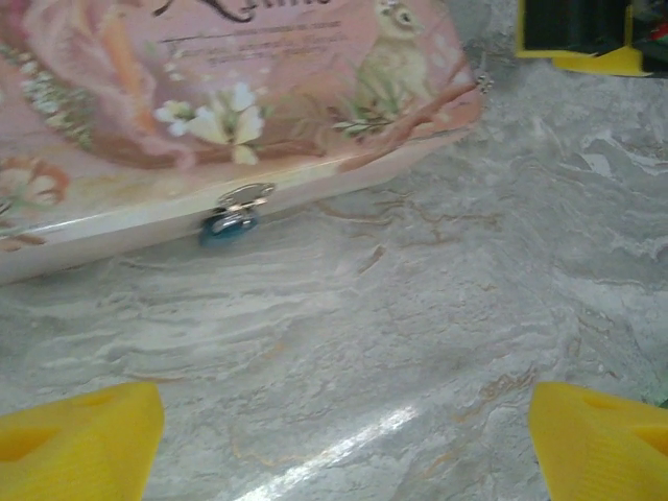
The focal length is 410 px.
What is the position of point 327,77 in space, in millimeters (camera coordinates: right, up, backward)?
(-2, 70, -167)

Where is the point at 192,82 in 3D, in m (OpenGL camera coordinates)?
(-0.050, 0.060, -0.146)

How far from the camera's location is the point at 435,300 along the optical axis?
10.52 inches

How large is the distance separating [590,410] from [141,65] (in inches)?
6.36

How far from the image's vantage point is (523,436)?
275 millimetres

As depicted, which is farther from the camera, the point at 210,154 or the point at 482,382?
the point at 482,382

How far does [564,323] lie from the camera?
30.5 cm

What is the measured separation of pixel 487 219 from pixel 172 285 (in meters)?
0.215

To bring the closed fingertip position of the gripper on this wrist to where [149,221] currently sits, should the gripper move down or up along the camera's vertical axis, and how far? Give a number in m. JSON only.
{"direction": "up", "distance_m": 0.045}

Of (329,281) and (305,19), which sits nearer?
(305,19)

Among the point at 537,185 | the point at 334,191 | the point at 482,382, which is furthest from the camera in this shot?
the point at 537,185

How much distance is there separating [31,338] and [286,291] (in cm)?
12.2

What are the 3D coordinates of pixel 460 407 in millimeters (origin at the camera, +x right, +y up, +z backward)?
(83, -100, -261)

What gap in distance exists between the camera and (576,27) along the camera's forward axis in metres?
0.202

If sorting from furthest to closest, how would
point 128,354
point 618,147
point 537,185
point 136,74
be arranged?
point 618,147 → point 537,185 → point 128,354 → point 136,74

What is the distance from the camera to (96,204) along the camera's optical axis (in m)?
0.128

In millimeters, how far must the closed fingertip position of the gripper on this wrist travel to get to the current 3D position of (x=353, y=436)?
156

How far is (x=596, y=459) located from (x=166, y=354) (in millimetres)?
187

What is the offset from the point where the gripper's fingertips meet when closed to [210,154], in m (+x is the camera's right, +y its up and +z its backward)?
(-0.045, 0.068, -0.051)

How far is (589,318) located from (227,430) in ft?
0.913

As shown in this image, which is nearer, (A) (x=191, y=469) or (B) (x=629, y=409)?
(B) (x=629, y=409)

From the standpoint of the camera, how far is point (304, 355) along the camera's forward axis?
230 mm

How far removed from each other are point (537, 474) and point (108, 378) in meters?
0.274

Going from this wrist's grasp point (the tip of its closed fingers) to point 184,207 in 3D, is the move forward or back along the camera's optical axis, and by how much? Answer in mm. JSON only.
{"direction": "forward", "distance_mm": 52}

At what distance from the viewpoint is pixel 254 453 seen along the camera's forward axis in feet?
0.694

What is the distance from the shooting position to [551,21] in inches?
8.25

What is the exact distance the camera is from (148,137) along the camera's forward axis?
138mm
